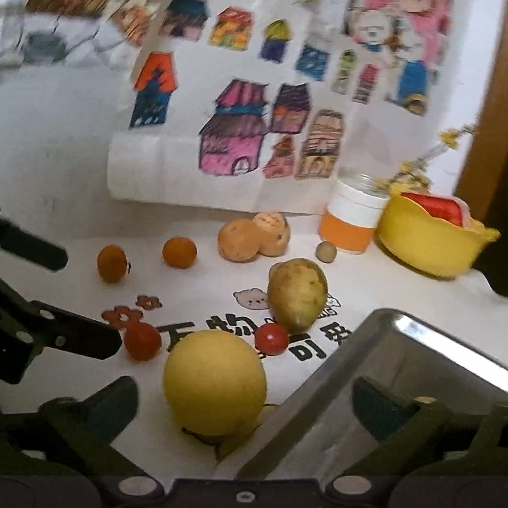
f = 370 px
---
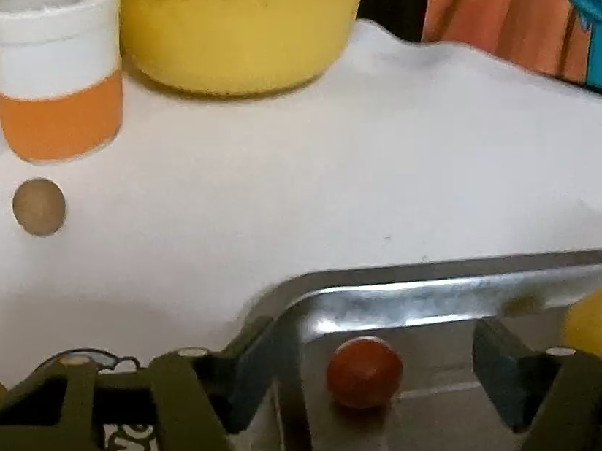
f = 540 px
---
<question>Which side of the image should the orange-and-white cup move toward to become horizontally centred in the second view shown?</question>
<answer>right</answer>
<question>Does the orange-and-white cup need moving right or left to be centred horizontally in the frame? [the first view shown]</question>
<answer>left</answer>
